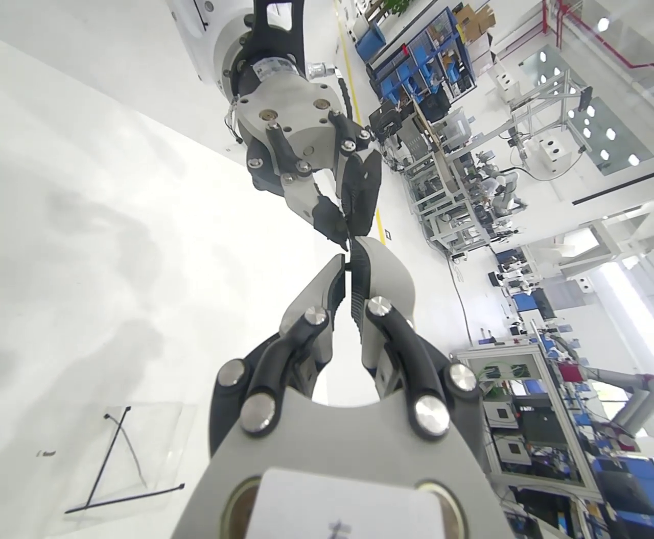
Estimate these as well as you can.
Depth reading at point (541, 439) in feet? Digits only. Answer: 8.5
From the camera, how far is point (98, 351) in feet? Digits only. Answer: 0.9
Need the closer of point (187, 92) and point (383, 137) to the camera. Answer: point (187, 92)
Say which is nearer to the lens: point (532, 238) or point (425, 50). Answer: point (425, 50)
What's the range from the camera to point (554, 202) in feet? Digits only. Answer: 20.9
